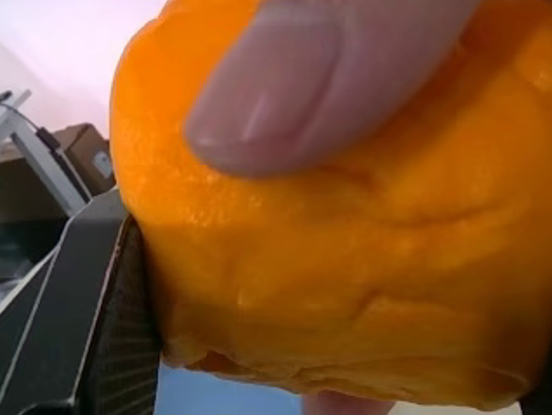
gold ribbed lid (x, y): gold ribbed lid not visible
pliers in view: no
